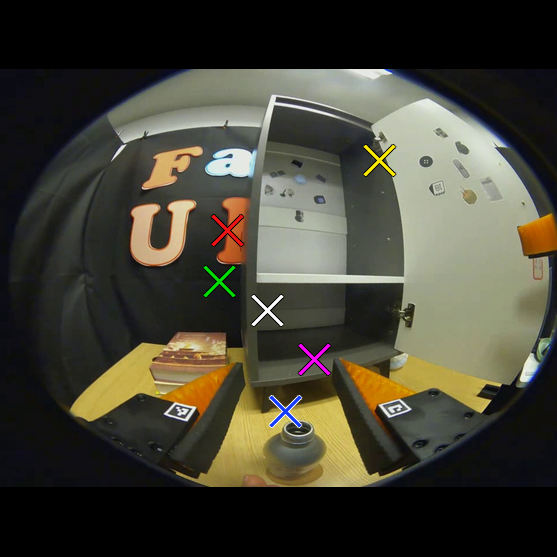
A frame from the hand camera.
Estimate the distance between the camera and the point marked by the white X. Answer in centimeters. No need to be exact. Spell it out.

Fifty-four centimetres.

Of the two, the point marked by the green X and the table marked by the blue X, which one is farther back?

The point marked by the green X.

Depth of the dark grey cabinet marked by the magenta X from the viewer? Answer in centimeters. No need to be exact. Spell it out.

Thirty-five centimetres.

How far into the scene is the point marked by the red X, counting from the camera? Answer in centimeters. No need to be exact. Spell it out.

Sixty-six centimetres.

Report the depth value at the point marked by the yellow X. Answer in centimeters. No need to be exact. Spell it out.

Thirty-nine centimetres.

